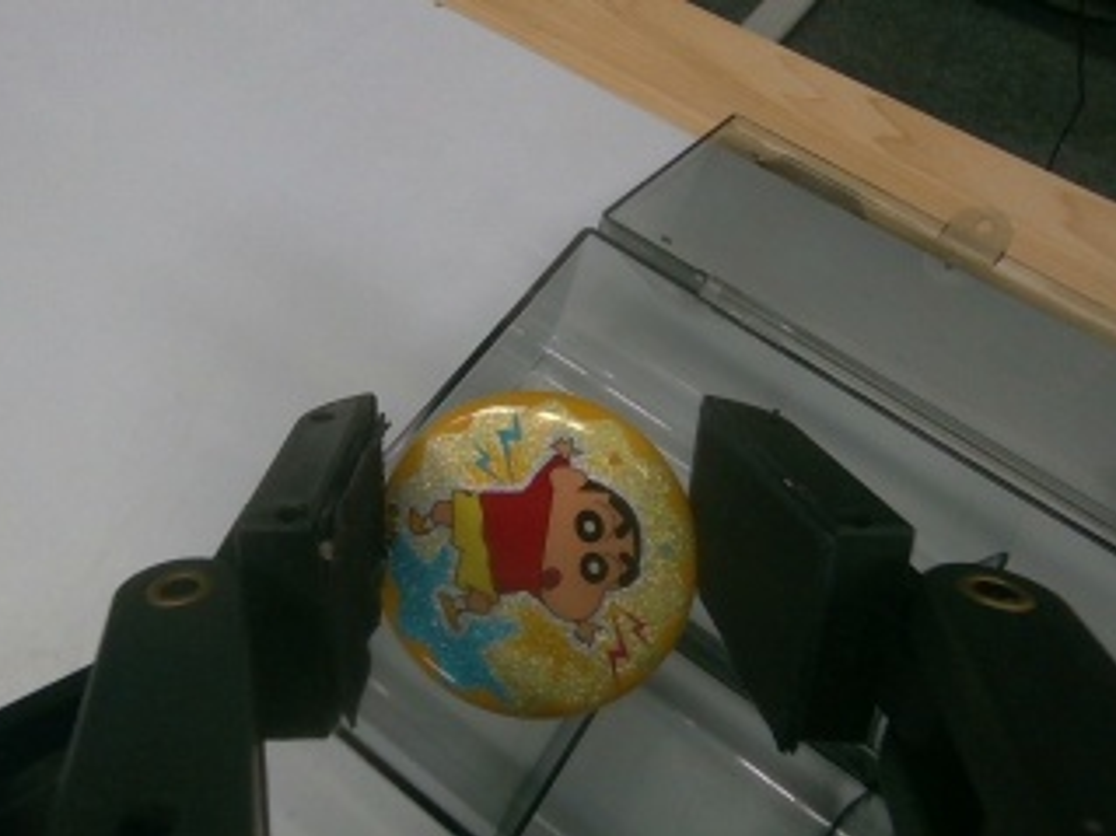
A grasp on the round badge requires a jaw opening of about 0.03 meters.
From the viewpoint of this photo, the round badge is 0.09 meters away.
